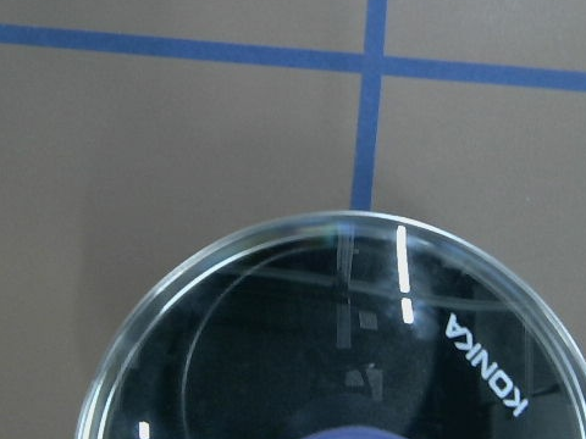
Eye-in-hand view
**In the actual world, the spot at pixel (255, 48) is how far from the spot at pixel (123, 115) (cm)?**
The distance is about 7.4 centimeters.

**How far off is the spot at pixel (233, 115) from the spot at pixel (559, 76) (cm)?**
Around 16.3 centimeters, point to point.

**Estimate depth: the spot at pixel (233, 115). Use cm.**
28.1 centimeters.

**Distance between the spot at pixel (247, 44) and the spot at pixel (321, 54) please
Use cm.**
The distance is about 3.8 centimeters.

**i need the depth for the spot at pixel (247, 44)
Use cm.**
Its depth is about 28.1 centimeters.

